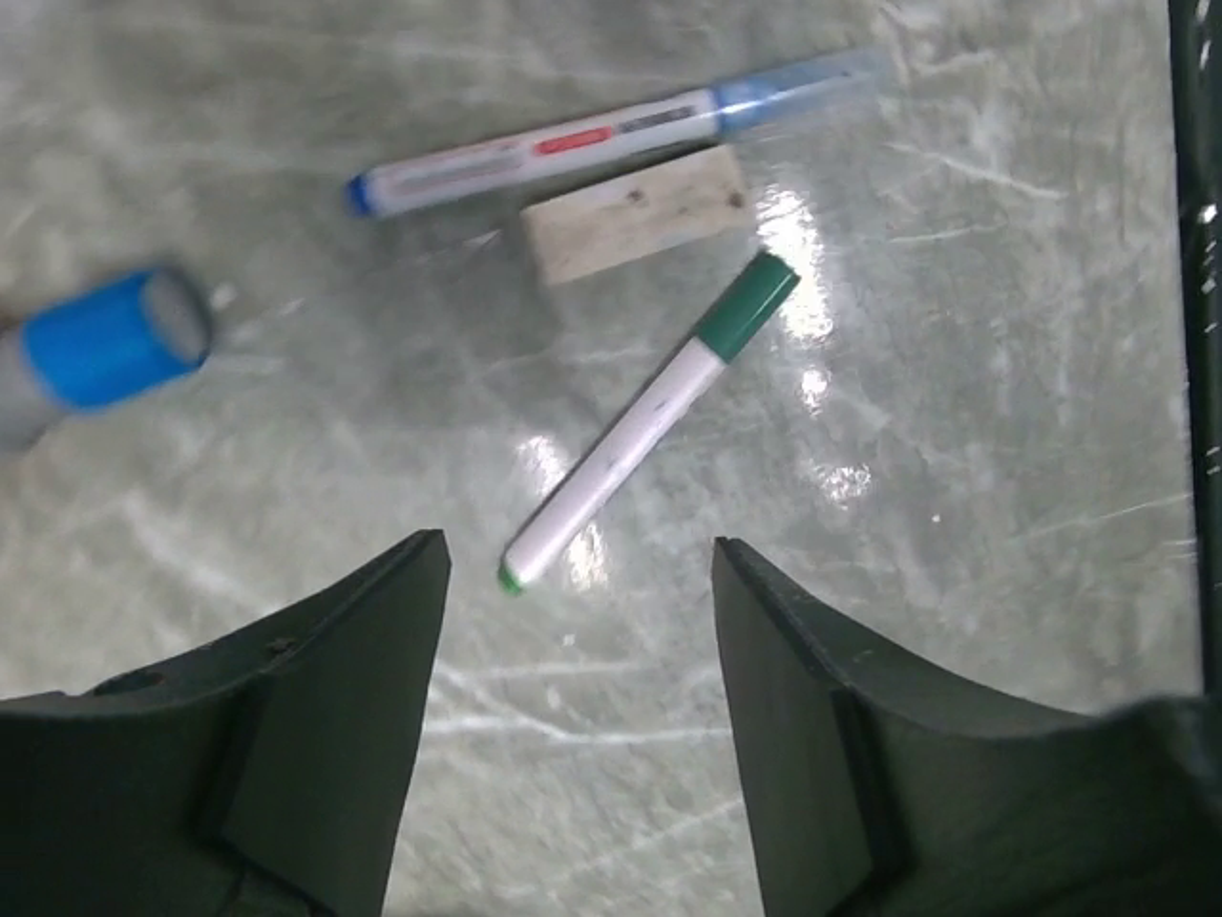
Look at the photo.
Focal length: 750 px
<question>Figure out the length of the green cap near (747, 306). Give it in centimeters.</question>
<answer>Approx. 3.0 cm</answer>
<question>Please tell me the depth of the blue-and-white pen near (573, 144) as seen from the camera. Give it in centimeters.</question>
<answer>Approx. 18.2 cm</answer>
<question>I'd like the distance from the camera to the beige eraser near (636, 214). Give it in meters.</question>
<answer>Approx. 0.186 m</answer>
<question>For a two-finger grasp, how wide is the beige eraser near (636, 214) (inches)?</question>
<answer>Approx. 0.8 in</answer>
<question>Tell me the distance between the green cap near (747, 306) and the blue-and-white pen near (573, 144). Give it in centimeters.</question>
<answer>Approx. 6.2 cm</answer>
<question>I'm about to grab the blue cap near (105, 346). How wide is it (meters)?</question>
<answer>Approx. 0.025 m</answer>
